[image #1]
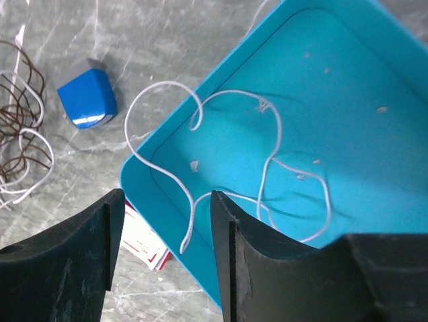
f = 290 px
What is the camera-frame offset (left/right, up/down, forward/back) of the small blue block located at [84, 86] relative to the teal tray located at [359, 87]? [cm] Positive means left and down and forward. [+20.4, -1.2, +4.7]
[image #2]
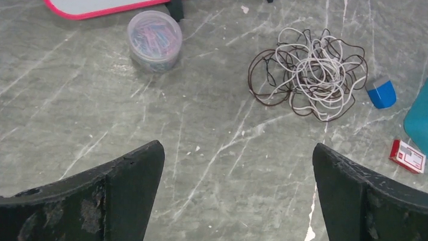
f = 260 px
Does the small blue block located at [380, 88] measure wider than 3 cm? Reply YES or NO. YES.
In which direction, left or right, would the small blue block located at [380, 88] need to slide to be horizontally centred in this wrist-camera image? left
